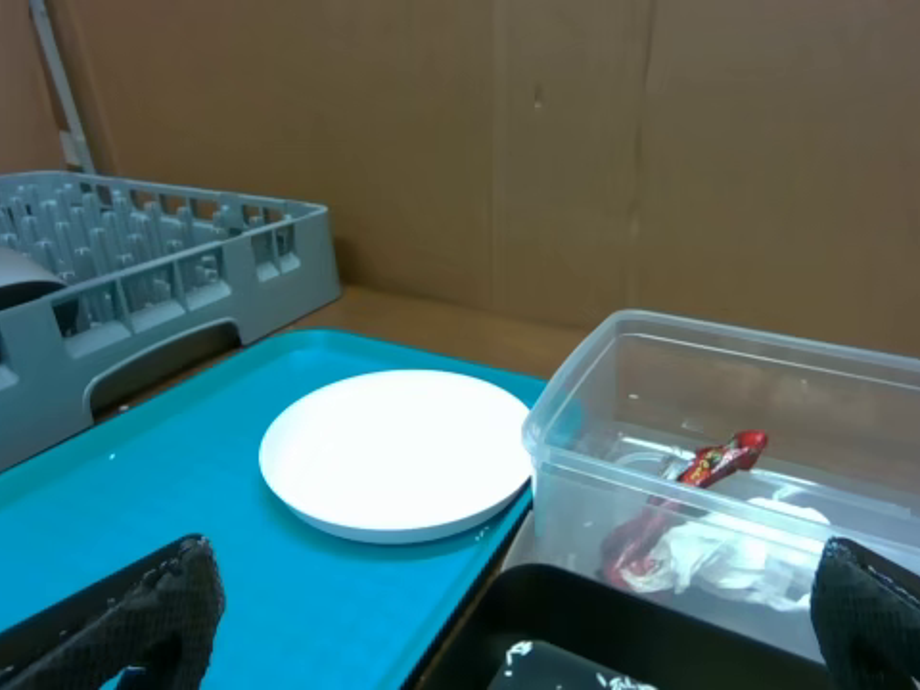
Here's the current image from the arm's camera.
Is the gap between the fingertips and the teal tray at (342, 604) smaller than 63 cm? Yes or no?

yes

The plate at (393, 457): still ahead of the fingertips after they advance 10 cm in the direction they face? Yes or no?

yes

Left/right offset of the plate at (393, 457) with respect to the end effector (centimeters)?

From here, 8.4 cm left.

